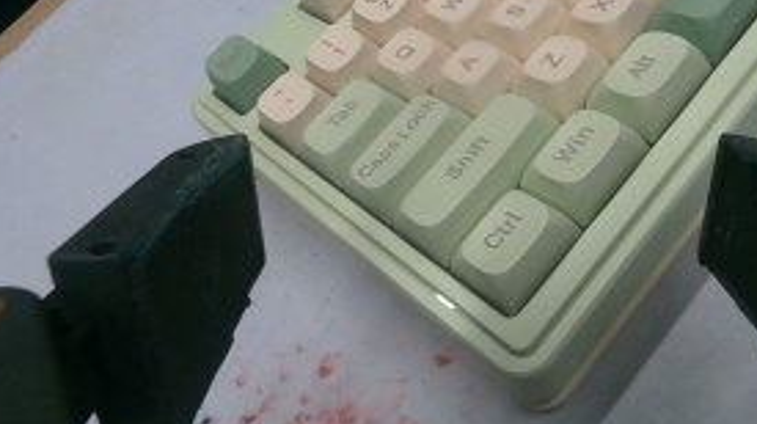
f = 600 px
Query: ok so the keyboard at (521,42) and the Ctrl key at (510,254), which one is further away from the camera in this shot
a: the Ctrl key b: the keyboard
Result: b
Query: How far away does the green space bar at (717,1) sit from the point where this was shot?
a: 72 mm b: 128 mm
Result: b
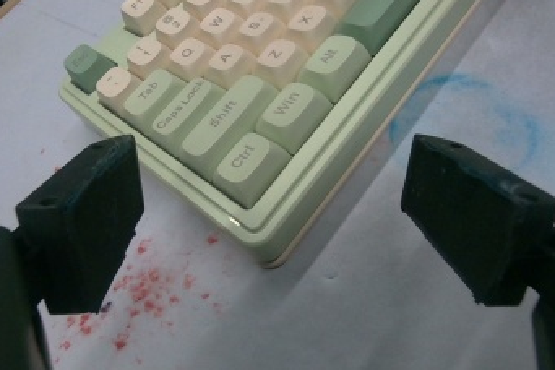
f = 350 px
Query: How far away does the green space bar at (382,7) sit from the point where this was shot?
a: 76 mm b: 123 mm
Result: b
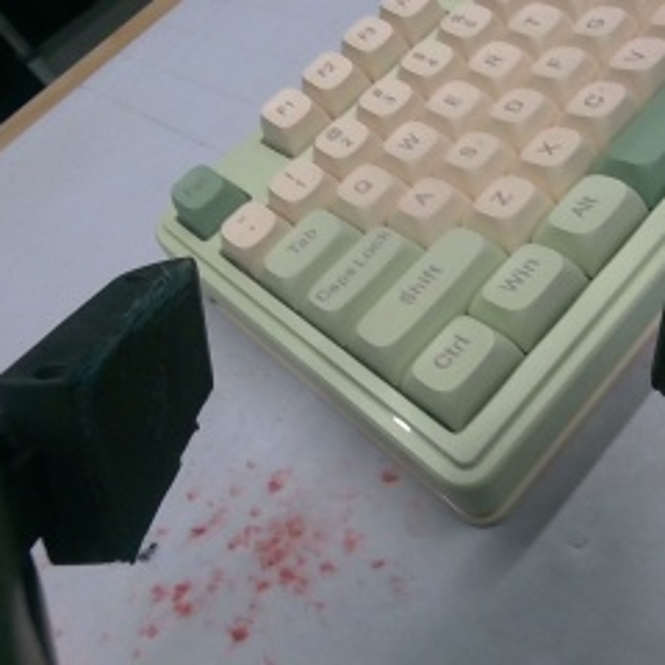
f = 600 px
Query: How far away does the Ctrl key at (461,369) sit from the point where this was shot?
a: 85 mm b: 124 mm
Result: b
